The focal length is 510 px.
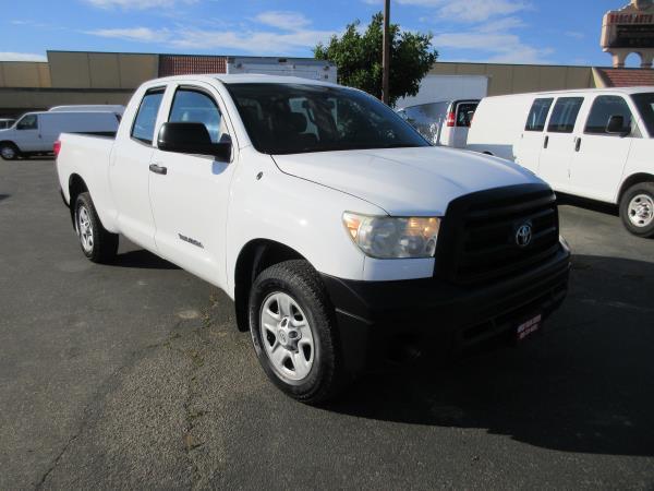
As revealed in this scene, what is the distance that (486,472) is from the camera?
7.68ft

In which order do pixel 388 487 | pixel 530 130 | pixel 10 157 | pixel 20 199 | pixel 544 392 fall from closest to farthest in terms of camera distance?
pixel 388 487
pixel 544 392
pixel 530 130
pixel 20 199
pixel 10 157

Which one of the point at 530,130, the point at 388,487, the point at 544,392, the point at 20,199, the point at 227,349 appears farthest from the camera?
the point at 20,199

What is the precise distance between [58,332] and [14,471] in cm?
166

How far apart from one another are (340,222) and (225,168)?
3.64 ft

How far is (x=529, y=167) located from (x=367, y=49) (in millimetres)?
10035

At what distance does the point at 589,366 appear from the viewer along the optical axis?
330 centimetres

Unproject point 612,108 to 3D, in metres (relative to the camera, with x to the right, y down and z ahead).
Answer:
(4.07, -1.96, 7.27)

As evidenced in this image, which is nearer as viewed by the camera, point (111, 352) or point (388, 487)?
point (388, 487)

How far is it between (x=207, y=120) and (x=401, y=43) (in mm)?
15258

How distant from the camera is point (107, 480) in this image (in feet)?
7.50

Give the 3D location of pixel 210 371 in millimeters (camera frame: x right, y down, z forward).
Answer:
(-746, 809, 3268)

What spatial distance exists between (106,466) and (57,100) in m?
36.3

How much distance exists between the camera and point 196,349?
3.57 meters

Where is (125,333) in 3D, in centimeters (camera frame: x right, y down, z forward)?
(-151, 66, 383)

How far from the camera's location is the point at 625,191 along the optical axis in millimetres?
7047

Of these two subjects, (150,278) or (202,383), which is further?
(150,278)

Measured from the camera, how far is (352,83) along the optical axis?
682 inches

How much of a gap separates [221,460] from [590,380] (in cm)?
224

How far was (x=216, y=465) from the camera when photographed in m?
2.39

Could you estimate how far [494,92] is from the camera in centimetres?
3750

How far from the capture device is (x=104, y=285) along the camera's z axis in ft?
16.0

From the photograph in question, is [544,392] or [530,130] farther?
[530,130]
